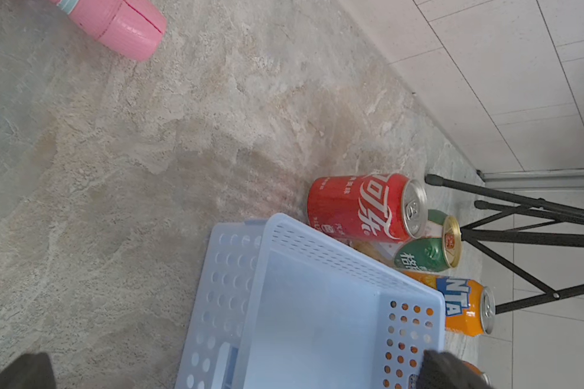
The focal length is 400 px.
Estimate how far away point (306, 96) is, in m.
0.459
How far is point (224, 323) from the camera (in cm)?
28.5
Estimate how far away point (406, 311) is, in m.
0.492
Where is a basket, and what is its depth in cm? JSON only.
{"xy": [315, 328], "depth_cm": 42.7}
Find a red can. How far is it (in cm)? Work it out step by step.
Position in the image: (374, 208)
Edge pixels: (307, 208), (426, 208)
Apparent size = 426 − 307 = 119 px
True size ≈ 11.7 cm
Depth = focal length × true size ÷ apparent size = 400 × 11.7 ÷ 119 = 39.3 cm
